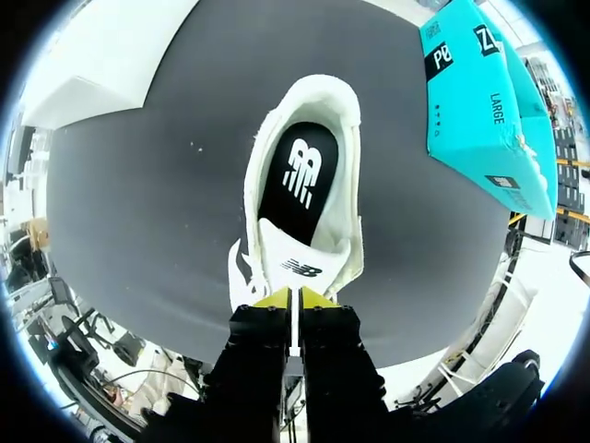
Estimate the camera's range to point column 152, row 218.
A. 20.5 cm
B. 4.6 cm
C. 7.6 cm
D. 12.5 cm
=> A. 20.5 cm
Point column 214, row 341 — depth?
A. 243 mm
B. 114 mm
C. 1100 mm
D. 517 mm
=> A. 243 mm
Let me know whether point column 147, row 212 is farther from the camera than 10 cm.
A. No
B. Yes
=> B. Yes
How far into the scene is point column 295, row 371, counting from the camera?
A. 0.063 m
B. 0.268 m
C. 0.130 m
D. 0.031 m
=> B. 0.268 m
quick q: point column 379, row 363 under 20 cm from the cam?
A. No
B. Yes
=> A. No
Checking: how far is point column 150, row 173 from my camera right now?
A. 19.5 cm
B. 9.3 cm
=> A. 19.5 cm
